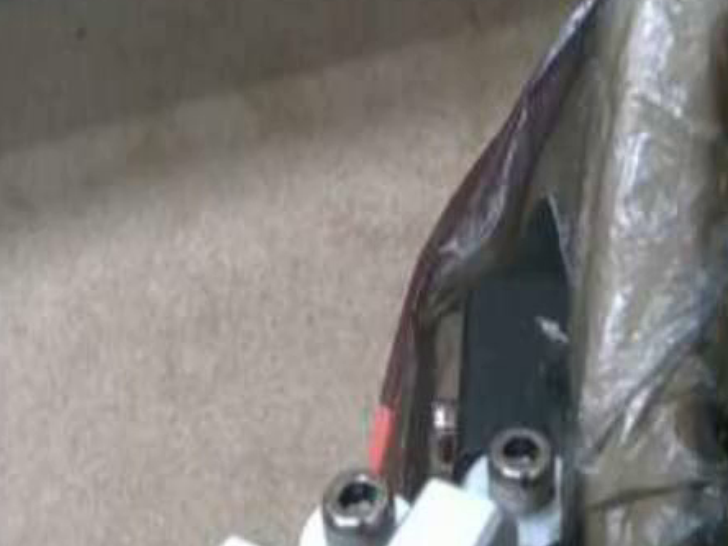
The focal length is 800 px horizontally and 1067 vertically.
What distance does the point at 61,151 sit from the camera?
56.7cm

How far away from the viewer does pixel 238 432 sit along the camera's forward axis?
0.445 metres

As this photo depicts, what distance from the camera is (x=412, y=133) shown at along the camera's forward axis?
507mm

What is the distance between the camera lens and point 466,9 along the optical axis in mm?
551

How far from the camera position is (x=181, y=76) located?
0.571 metres

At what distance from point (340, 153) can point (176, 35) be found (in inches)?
6.25

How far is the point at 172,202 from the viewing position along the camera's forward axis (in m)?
0.523

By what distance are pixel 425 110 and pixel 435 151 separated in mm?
28

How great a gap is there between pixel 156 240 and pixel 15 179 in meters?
0.121

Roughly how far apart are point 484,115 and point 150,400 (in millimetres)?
236

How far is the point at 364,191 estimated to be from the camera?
494 mm

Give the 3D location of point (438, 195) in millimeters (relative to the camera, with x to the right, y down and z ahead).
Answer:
(45, -35, 481)

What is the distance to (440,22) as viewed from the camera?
0.549 meters

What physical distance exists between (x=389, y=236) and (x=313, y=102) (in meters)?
0.102

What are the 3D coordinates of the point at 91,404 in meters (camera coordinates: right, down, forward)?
(-0.152, 0.055, 0.473)

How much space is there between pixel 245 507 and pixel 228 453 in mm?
25

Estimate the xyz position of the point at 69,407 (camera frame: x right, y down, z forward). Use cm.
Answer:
(-16.4, 5.7, 47.5)

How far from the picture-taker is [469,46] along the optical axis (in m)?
0.533
